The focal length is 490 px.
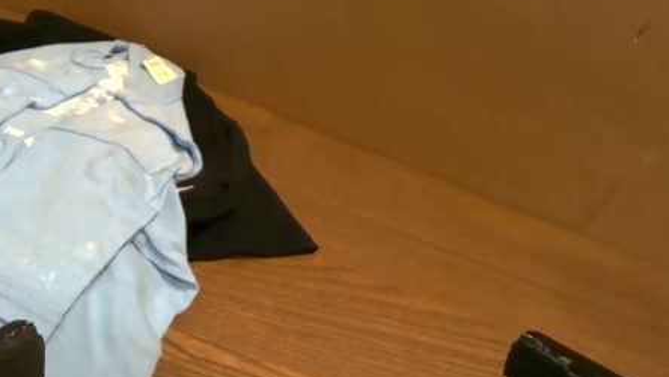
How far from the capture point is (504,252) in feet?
1.777

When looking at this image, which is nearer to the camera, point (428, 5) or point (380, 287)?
point (380, 287)

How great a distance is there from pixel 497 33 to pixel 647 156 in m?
0.240

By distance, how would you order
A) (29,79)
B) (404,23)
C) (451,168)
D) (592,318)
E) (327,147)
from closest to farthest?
(29,79) < (592,318) < (404,23) < (327,147) < (451,168)

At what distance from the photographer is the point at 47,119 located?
35.5cm

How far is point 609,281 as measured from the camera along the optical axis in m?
0.583

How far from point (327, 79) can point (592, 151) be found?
1.069 ft

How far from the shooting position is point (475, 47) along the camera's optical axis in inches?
21.79

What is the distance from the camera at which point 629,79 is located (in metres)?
0.564

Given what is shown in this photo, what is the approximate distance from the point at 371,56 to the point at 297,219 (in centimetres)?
23.2

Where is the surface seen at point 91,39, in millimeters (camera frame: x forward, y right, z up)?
(530, -280, 171)

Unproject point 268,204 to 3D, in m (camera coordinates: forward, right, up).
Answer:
(0.431, -0.059, -0.014)

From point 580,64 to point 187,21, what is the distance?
0.443m

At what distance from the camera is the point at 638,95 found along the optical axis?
0.574m

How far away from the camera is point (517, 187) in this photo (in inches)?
25.50

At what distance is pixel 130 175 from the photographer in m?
0.327

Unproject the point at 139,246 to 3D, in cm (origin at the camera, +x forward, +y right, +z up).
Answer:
(30.4, -12.6, -3.7)

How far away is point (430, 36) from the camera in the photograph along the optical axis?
1.804 feet

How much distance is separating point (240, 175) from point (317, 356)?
7.36 inches

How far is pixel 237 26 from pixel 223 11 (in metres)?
0.023

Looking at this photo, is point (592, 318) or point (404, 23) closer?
point (592, 318)

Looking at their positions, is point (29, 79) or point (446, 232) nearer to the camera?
point (29, 79)

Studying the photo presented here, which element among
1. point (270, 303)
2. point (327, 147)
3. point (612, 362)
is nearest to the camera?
point (270, 303)
